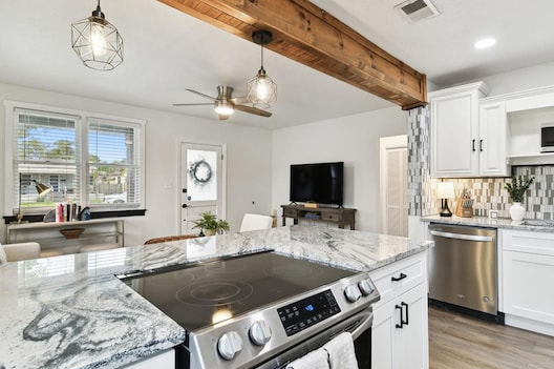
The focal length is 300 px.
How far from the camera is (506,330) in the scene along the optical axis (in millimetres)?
2616

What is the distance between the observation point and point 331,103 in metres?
4.38

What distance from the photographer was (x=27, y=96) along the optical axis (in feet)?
12.8

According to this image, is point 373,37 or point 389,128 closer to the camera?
point 373,37

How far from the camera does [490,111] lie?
9.61 feet

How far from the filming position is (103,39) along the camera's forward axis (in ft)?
4.61

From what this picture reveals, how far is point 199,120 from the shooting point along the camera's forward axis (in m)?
5.39

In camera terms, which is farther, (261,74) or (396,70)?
(396,70)

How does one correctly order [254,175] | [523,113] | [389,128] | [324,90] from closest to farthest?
[523,113] < [324,90] < [389,128] < [254,175]

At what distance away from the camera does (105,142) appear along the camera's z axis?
4.48 metres

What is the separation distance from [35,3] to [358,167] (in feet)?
14.0

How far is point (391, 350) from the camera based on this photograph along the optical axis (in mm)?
1505

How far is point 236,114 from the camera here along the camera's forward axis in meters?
5.07

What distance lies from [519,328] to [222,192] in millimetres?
4594

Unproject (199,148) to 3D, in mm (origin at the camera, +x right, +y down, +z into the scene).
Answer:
(-1394, -649, 5425)

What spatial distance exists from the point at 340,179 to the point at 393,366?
3695mm

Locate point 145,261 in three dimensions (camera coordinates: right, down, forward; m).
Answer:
(-0.62, 0.36, 1.42)

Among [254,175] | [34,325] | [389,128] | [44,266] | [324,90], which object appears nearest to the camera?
[34,325]

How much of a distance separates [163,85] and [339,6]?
2.46 m

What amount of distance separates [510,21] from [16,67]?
4631 millimetres

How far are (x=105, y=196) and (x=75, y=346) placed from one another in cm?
433

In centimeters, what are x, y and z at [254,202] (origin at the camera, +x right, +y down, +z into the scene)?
(-46, 37, 622)

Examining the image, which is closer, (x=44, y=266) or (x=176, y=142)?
(x=44, y=266)
